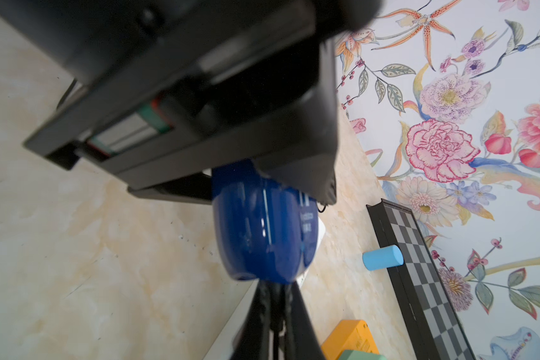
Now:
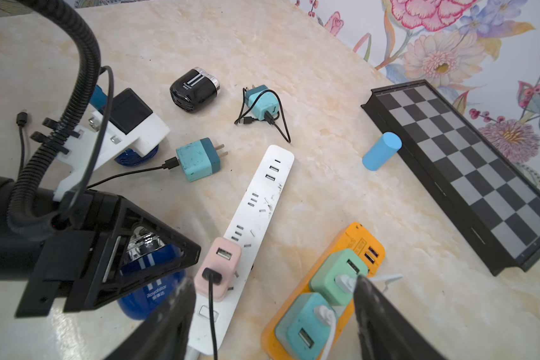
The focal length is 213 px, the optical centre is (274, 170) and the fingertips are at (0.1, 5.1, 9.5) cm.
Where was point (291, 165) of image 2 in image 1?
[321, 238]
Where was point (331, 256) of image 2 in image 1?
[357, 354]
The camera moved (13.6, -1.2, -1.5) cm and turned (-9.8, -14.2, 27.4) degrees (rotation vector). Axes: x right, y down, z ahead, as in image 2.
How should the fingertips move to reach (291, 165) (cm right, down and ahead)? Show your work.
Same point in image 1: (321, 238)
Lens distortion: small
Corrected for the turn = (321, 238) rotated by (9.8, 14.2, -27.4) degrees = (397, 162)
Disparity in x = 397 - 291 = 106 px
Pixels from centre = 397 - 274 = 123 px
Depth = (focal length * move right - pixels from centre * move ahead) / disparity = (213 * 13.6 - 123 * (-1.5)) / 106 = (2896.8 - (-184.5)) / 106 = 3081.3 / 106 = 29.1 cm
Right of the camera = (x - centre x) * depth / focal length = (291 - 274) * 29.1 / 213 = 2.3 cm
Down from the camera = (y - centre y) * depth / focal length = (165 - 170) * 29.1 / 213 = -0.7 cm
Offset = (right, down, depth) - fingertips = (2.3, -0.7, 29.1) - (0.1, 5.1, 9.5) = (2.2, -5.8, 19.6) cm
Between the fingers? no
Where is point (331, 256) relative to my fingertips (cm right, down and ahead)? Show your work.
Same point in image 1: (357, 354)
Lens distortion: small
Corrected for the turn = (357, 354) rotated by (9.8, 14.2, -27.4) degrees = (487, 253)
Disparity in x = 487 - 331 = 156 px
Pixels from centre = 487 - 274 = 213 px
Depth = (focal length * move right - pixels from centre * move ahead) / disparity = (213 * 13.6 - 213 * (-1.5)) / 156 = (2896.8 - (-319.5)) / 156 = 3216.3 / 156 = 20.6 cm
Right of the camera ~ 5.5 cm
Down from the camera ~ 7.7 cm
Offset = (right, down, depth) - fingertips = (5.5, 7.7, 20.6) - (0.1, 5.1, 9.5) = (5.4, 2.6, 11.1) cm
Between the fingers? no
